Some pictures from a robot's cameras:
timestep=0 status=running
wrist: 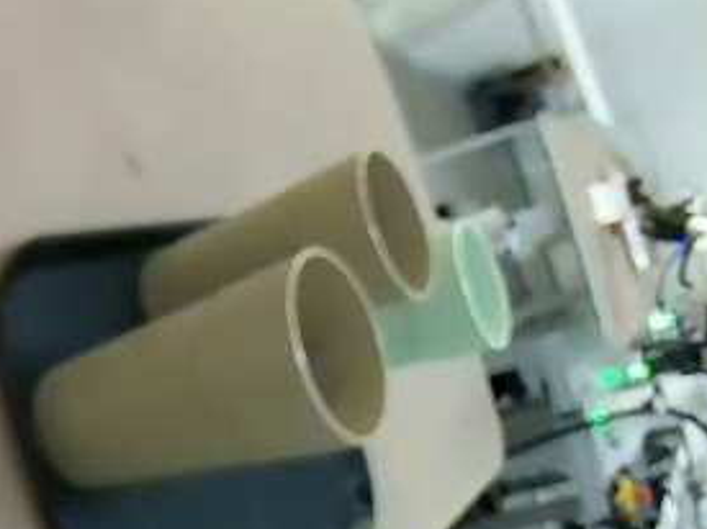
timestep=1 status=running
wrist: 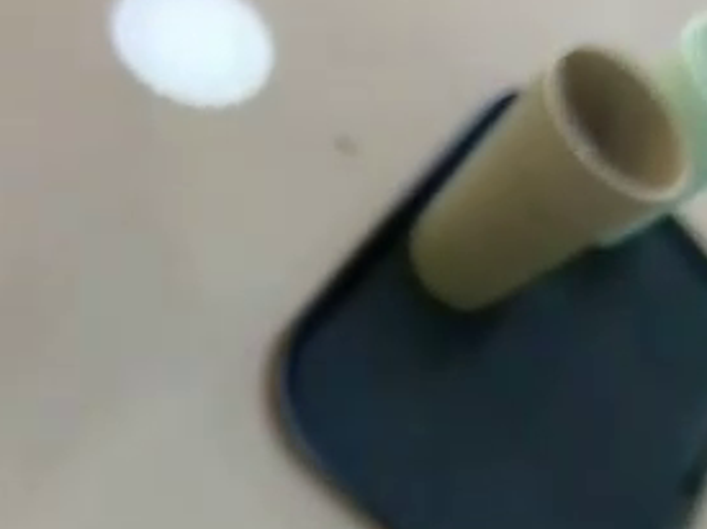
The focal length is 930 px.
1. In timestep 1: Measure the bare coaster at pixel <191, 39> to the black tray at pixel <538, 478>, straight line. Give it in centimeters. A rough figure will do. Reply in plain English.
Roughly 33 centimetres in a straight line.
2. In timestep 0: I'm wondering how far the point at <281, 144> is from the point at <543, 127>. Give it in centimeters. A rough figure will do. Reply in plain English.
I get 155 centimetres.
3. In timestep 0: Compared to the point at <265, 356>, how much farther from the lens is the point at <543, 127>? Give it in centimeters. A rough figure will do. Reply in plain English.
The gap is 187 centimetres.
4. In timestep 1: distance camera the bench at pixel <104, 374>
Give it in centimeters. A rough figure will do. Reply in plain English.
I'd say 43 centimetres.
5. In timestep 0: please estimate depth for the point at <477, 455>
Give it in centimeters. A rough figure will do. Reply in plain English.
Looks like 100 centimetres.
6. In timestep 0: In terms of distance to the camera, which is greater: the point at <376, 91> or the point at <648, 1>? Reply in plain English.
The point at <648, 1>, it's more distant.
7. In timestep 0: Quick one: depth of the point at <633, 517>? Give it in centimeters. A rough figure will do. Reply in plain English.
228 centimetres, roughly.
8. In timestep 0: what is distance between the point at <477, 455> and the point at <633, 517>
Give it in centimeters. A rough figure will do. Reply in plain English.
approx 147 centimetres
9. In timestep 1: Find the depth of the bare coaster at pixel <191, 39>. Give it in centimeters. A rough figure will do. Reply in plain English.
It's 55 centimetres away.
